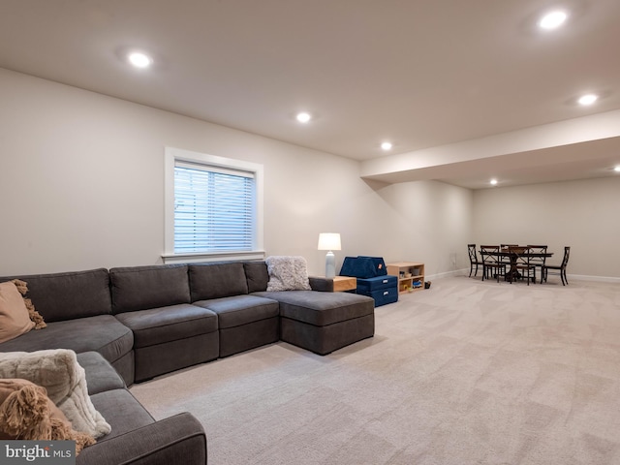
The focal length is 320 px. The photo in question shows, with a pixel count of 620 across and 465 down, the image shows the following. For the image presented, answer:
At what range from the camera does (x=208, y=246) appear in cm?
404

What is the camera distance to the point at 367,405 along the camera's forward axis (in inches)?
87.0

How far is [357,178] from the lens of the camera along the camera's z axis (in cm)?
602

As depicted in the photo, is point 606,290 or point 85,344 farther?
point 606,290

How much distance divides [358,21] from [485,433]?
8.87 feet

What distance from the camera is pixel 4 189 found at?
2672 millimetres

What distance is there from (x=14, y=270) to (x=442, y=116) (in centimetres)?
454

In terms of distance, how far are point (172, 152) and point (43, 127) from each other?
3.73ft

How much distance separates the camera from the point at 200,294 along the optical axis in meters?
3.43

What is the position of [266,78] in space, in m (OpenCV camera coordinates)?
(-0.39, -1.39, 2.88)

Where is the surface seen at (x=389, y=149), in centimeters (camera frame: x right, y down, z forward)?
(131, -136, 524)

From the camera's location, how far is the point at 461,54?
8.17ft

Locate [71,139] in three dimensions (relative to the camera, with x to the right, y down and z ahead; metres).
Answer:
(-2.24, -0.88, 2.98)

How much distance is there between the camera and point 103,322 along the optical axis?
255cm

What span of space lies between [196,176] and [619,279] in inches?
383

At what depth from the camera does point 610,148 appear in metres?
3.97

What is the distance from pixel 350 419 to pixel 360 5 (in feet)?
8.52

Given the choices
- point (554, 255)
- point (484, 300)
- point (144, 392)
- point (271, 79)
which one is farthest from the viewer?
point (554, 255)

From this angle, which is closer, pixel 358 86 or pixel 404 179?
pixel 358 86

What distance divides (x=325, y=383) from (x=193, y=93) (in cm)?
294

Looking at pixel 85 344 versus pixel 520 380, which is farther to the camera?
pixel 520 380

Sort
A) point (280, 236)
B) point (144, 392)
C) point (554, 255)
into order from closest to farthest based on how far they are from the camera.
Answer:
point (144, 392)
point (280, 236)
point (554, 255)

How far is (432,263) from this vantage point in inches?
322
